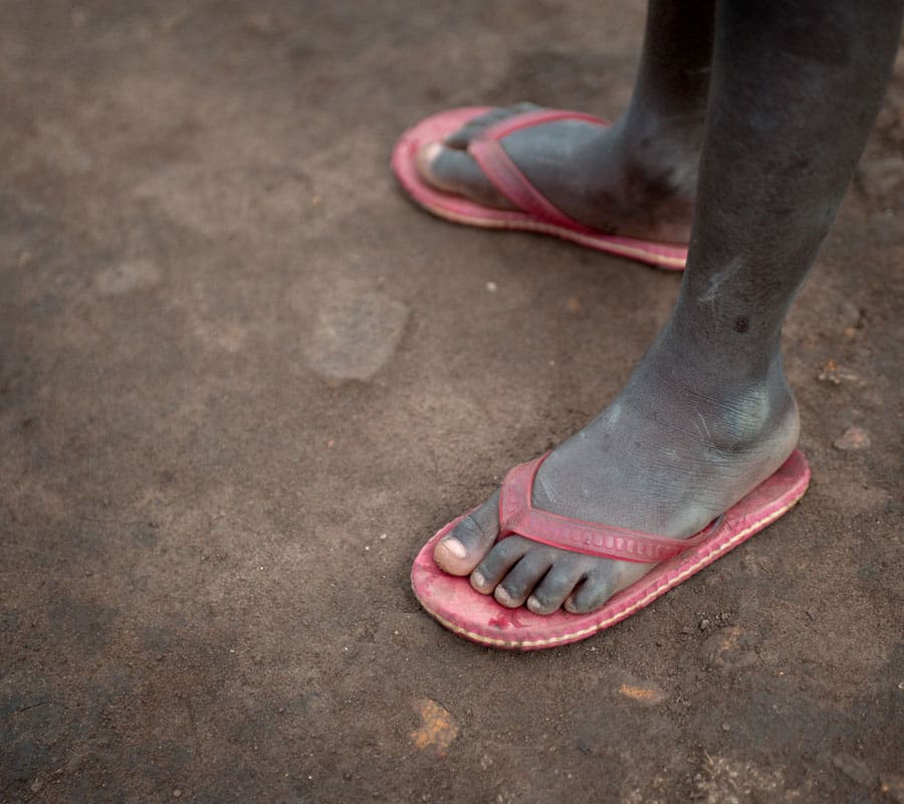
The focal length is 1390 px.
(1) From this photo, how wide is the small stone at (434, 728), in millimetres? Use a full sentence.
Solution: The real width of the small stone at (434, 728) is roughly 22 millimetres.
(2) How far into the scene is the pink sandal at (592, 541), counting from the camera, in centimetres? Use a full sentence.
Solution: The range from the camera to the pink sandal at (592, 541) is 71.2 centimetres.
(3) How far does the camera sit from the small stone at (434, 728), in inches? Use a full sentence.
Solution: In this image, the depth of the small stone at (434, 728) is roughly 27.0 inches.
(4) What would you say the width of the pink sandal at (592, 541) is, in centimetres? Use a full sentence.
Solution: Side to side, the width of the pink sandal at (592, 541) is about 9.4 centimetres.
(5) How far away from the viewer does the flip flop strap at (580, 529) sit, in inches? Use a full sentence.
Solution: Seen from the camera, the flip flop strap at (580, 529) lies at a depth of 28.1 inches.
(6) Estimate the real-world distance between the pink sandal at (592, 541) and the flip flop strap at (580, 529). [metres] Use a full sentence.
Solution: distance from the pink sandal at (592, 541) to the flip flop strap at (580, 529) is roughly 0.009 metres
